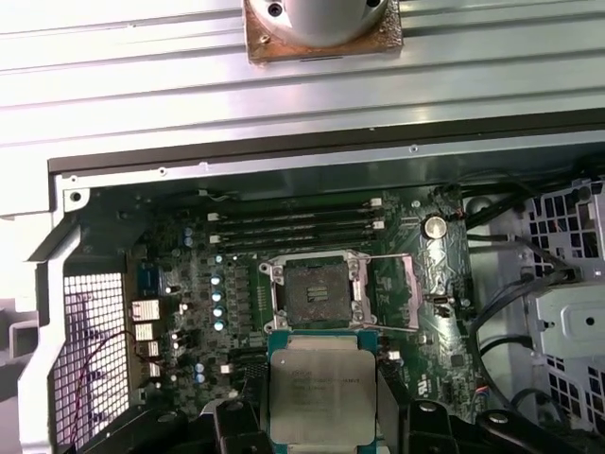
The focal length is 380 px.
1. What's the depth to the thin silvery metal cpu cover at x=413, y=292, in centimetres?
34.4 cm
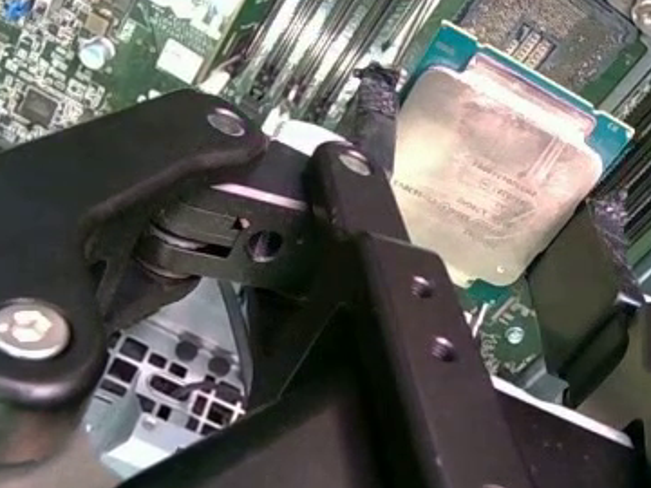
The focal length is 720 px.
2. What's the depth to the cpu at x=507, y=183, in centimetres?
14.1 cm
